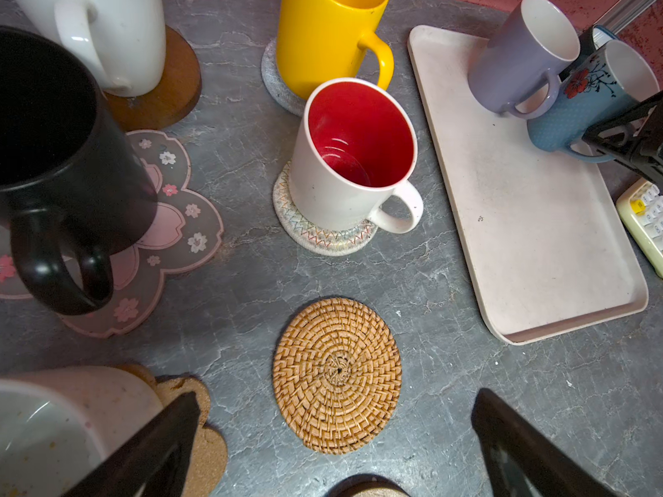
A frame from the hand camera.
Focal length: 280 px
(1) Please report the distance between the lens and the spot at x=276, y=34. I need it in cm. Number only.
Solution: 30.9
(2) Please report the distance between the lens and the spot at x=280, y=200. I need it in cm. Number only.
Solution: 24.9
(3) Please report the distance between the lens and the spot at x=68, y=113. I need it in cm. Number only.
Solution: 17.5
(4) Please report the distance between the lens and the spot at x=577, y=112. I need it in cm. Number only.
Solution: 31.7
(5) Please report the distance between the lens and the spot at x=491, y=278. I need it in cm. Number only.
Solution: 29.7
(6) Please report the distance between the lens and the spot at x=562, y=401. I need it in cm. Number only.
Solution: 28.4
